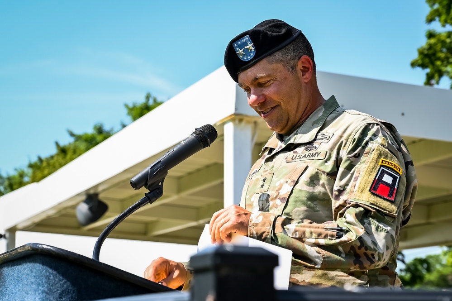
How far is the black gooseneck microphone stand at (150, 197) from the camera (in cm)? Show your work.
Opposite edges: (165, 167), (97, 261)
Physical span across the line of sight: about 42.1 cm
Apparent span = sqrt((165 - 97)^2 + (261 - 167)^2) = 116 px
Focal length: about 590 px
Distance from the camera = focal length * physical span / apparent span = 590 * 42.1 / 116 = 214.1 cm
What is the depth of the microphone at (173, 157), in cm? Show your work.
Opposite edges: (134, 189), (214, 127)
Physical span across the line of sight: about 37.5 cm
Apparent span = sqrt((214 - 134)^2 + (189 - 127)^2) = 101 px
Distance from the camera = focal length * physical span / apparent span = 590 * 37.5 / 101 = 219.1 cm
